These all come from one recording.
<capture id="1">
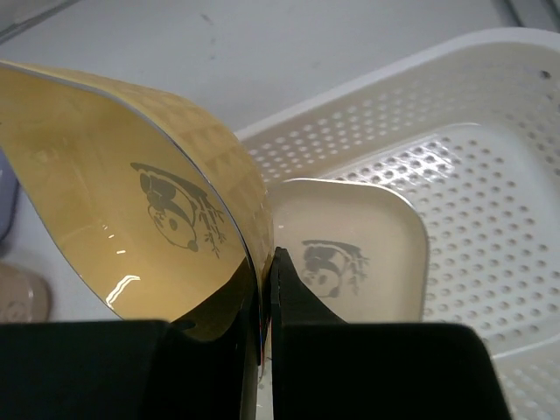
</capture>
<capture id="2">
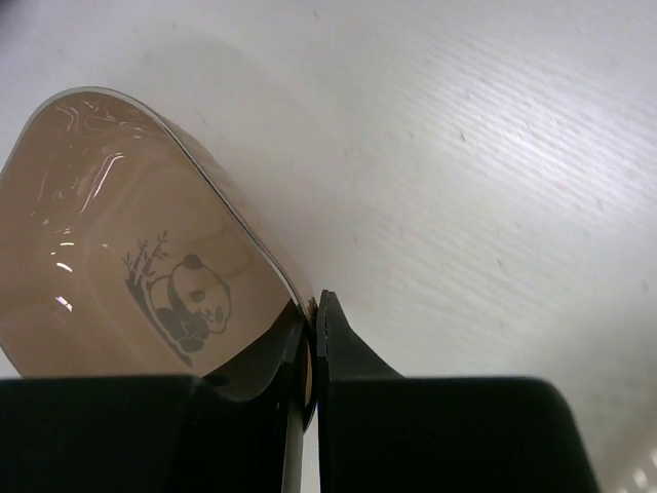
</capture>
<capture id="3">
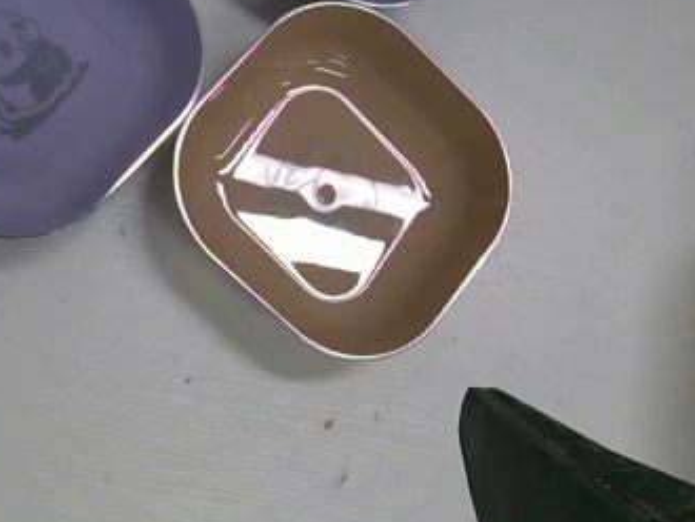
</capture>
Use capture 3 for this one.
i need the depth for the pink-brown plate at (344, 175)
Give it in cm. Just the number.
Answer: 40.6
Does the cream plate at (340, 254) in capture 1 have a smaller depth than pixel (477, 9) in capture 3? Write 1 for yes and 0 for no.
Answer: 1
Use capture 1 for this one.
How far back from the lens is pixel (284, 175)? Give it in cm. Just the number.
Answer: 30.4
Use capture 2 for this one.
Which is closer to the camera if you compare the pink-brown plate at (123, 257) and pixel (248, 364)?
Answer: pixel (248, 364)
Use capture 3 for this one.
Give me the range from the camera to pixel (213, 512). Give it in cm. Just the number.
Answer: 35.9
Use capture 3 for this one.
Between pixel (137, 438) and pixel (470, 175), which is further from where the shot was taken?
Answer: pixel (470, 175)
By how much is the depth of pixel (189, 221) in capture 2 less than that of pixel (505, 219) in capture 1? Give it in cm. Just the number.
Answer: 9.0
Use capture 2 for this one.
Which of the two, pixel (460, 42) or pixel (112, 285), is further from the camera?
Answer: pixel (112, 285)
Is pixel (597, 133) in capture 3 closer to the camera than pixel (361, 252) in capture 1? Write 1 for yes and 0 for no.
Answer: 0
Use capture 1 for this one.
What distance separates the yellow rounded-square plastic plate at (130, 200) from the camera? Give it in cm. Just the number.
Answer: 18.1
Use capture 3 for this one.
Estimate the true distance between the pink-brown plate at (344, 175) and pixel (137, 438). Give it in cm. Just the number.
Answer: 15.9
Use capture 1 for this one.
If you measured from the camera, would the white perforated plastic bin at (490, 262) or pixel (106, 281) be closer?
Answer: pixel (106, 281)
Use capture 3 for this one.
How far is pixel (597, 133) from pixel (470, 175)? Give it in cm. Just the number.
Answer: 10.0
